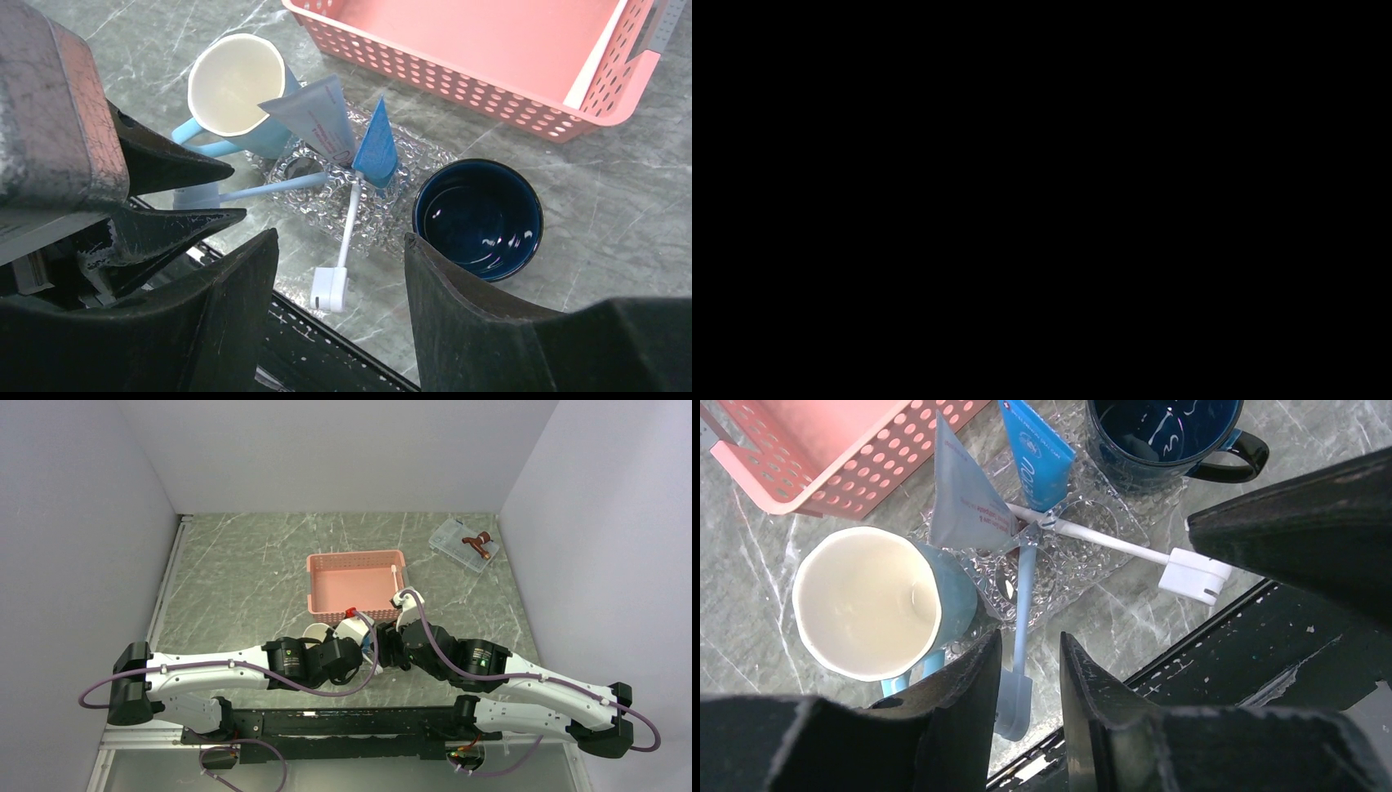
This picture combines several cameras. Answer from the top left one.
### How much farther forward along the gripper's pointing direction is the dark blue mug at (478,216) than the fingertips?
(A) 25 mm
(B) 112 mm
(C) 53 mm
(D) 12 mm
(B)

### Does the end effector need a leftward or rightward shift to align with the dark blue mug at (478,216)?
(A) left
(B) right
(B)

